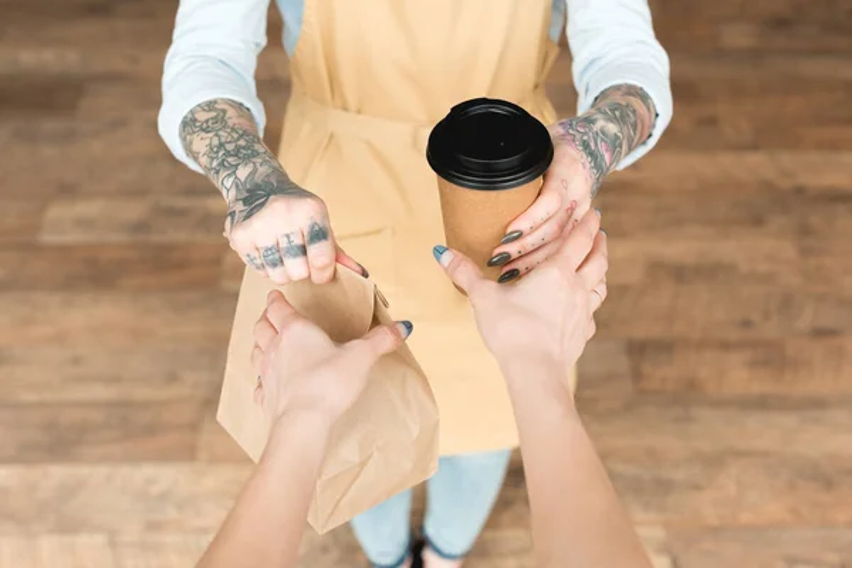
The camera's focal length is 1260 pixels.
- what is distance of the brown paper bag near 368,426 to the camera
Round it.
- The camera is 98 centimeters from the brown paper bag near 368,426.
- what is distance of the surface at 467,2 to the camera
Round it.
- The camera is 101 centimeters from the surface at 467,2.
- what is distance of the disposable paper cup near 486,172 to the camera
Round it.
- The camera is 88 centimeters from the disposable paper cup near 486,172.
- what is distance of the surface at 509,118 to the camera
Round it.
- The camera is 91 centimeters from the surface at 509,118.
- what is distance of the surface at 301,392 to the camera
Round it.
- The camera is 87 centimeters from the surface at 301,392.
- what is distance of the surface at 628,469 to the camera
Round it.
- The camera is 146 centimeters from the surface at 628,469.
